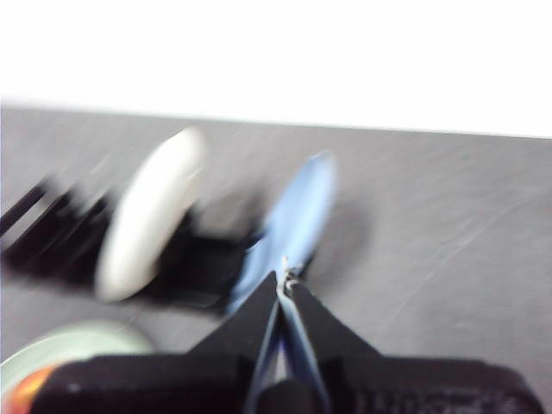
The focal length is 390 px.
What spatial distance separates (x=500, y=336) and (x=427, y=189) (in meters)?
0.249

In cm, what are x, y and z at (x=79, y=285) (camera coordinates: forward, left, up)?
(51.1, 26.5, -10.5)

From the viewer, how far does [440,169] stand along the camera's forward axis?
645 millimetres

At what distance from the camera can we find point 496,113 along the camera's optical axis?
0.676m

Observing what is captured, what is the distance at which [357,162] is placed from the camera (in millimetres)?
672

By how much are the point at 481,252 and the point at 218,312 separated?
350 mm

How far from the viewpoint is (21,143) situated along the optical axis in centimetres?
77.6

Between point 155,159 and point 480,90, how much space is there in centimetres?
55.2

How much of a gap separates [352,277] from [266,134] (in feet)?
1.189

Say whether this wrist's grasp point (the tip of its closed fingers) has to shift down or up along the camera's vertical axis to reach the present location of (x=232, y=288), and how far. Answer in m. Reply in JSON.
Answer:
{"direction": "down", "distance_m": 0.075}

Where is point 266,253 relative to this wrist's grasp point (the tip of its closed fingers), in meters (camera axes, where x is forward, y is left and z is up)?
(0.382, 0.022, -0.037)

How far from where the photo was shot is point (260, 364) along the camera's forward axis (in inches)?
3.33

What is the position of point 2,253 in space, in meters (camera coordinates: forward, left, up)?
(0.524, 0.377, -0.064)

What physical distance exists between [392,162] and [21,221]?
606 mm

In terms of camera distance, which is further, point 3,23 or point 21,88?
point 21,88

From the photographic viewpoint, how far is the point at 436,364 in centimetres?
5.7

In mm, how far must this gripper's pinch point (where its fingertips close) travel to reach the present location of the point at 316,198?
226

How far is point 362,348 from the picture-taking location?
8.3 cm

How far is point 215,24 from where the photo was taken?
2.234ft

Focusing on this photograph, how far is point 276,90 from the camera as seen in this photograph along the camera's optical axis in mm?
741

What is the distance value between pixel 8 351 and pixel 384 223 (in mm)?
502

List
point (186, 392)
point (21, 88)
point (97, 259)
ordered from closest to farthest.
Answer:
1. point (186, 392)
2. point (97, 259)
3. point (21, 88)

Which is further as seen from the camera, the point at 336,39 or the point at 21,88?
the point at 21,88

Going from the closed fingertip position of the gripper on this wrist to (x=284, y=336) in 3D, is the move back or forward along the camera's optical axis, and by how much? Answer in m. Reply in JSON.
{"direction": "back", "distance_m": 0.019}

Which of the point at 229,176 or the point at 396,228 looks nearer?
the point at 396,228

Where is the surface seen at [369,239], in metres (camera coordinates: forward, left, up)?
(0.544, -0.122, -0.047)

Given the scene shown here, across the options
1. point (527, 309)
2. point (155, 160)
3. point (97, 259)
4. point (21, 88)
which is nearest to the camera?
point (155, 160)
